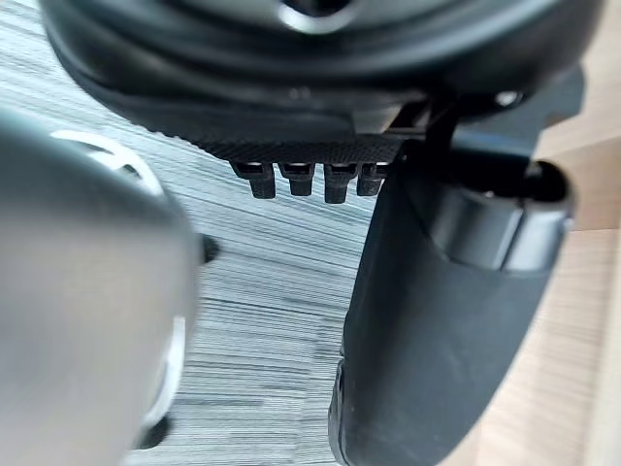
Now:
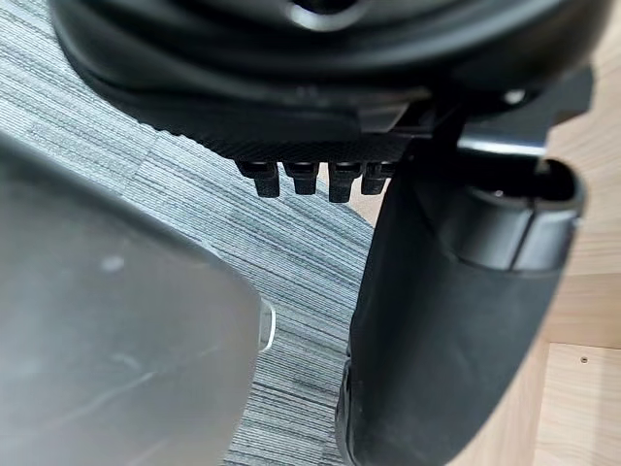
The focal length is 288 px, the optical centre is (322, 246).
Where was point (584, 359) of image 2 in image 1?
hidden
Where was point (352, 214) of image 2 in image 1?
hidden
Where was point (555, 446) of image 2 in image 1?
hidden
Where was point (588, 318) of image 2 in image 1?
hidden
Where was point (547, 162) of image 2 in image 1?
on the gripper
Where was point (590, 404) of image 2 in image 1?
hidden
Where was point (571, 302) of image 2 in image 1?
hidden
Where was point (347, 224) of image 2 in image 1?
hidden
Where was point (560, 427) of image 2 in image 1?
hidden
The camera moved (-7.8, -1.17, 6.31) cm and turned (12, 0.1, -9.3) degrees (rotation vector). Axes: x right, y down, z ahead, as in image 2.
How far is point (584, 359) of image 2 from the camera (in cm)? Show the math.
In image 1: hidden, so can't triangulate
Depth by eye ≈ 56.1 cm
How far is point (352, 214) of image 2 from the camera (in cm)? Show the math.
In image 1: hidden, so can't triangulate
Depth by eye ≈ 61.7 cm
